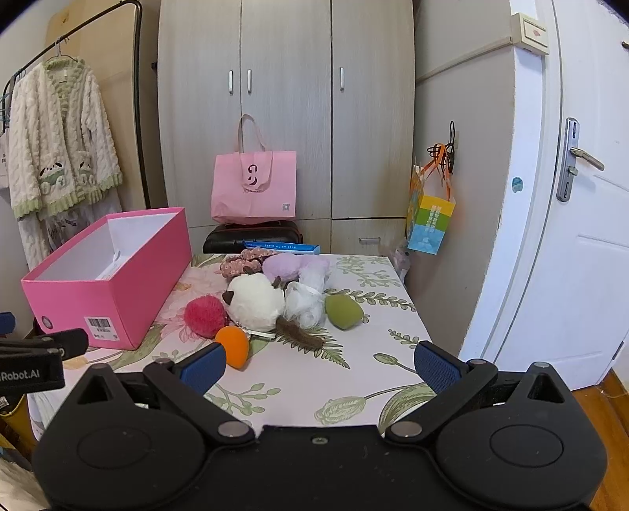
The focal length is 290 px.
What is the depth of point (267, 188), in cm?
100.4
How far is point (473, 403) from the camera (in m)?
0.07
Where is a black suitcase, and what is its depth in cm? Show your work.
Position in the image: (228, 238)
Opposite edges: (205, 240), (300, 233)
Size in pixels = sqrt((300 - 205)**2 + (240 - 233)**2) = 95 px
True size ~ 35.3 cm
Distance = focal length * true size / size in pixels = 290 * 35.3 / 95 = 107.8 cm
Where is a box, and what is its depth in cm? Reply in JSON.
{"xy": [108, 282], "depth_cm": 27.1}
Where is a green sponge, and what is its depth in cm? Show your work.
Position in the image: (344, 313)
Opposite edges: (335, 294), (351, 326)
Size in pixels = sqrt((351 - 335)**2 + (326 - 294)**2) = 36 px
True size ~ 4.6 cm
Distance = focal length * true size / size in pixels = 290 * 4.6 / 36 = 37.1 cm
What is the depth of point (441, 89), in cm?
81.2
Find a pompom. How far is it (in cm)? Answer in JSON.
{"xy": [204, 315], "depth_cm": 35.0}
